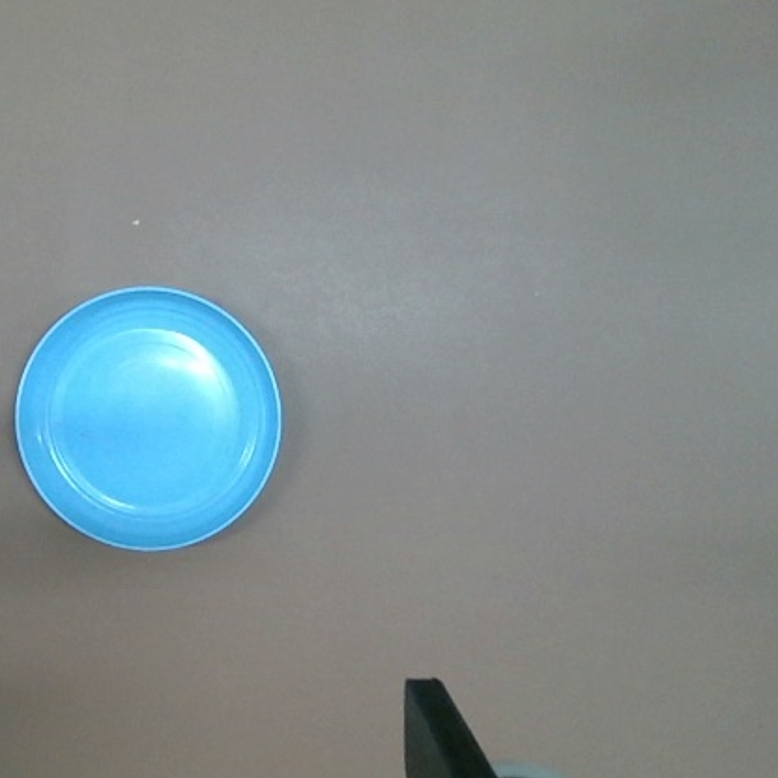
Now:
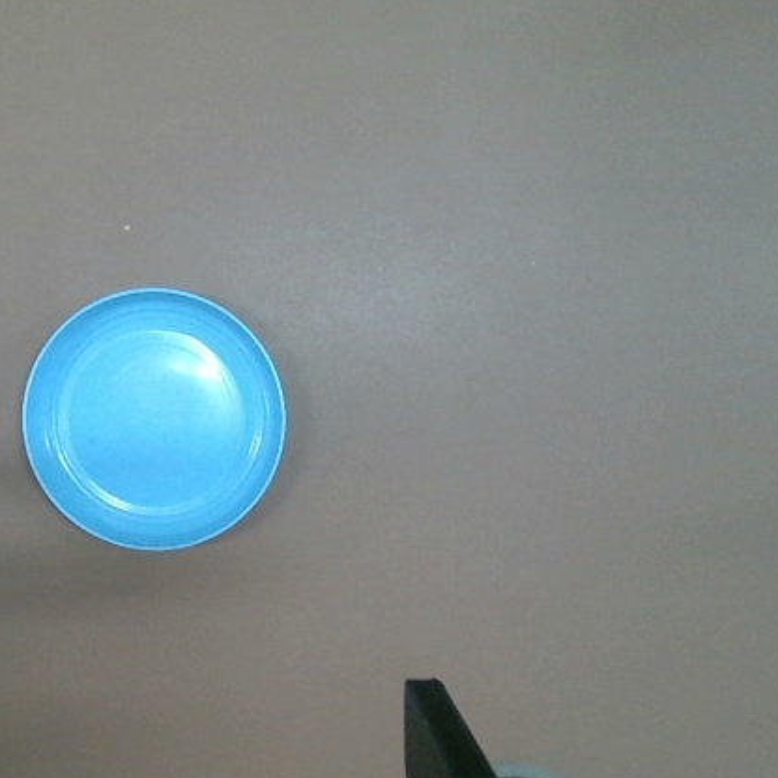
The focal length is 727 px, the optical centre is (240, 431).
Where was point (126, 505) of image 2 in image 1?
[115, 503]
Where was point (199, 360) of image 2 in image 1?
[198, 362]
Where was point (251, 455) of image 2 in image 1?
[243, 462]
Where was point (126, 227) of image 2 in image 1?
[135, 222]
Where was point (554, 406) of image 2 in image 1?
[545, 436]
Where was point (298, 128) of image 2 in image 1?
[316, 137]
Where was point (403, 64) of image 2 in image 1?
[426, 83]
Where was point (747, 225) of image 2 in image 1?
[745, 273]
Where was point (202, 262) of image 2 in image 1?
[210, 264]
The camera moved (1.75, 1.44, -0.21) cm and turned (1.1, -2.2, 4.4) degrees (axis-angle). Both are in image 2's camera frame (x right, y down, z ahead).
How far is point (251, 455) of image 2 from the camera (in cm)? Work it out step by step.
Match in image 1: (243, 462)
Lens distortion: small
With the camera's turn undone = (243, 462) rotated by (-1.1, 2.2, -4.4) degrees = (274, 475)
Shift in x = 274 - 251 = 23 px
Pixels from centre = 274 - 240 = 34 px
Depth = (focal length * move right - pixels from centre * move ahead) / shift = (727 * 1.75 - 34 * (-0.21)) / 23 = (1272.25 - (-7.14)) / 23 = 1279.39 / 23 = 55.6 cm
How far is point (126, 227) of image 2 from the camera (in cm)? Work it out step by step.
Match in image 1: (135, 222)
Lens distortion: small
With the camera's turn undone = (135, 222) rotated by (-1.1, 2.2, -4.4) degrees = (149, 246)
Shift in x = 149 - 126 = 23 px
Pixels from centre = 149 - 240 = -91 px
Depth = (focal length * move right - pixels from centre * move ahead) / shift = (727 * 1.75 - (-91) * (-0.21)) / 23 = (1272.25 - 19.11) / 23 = 1253.14 / 23 = 54.5 cm
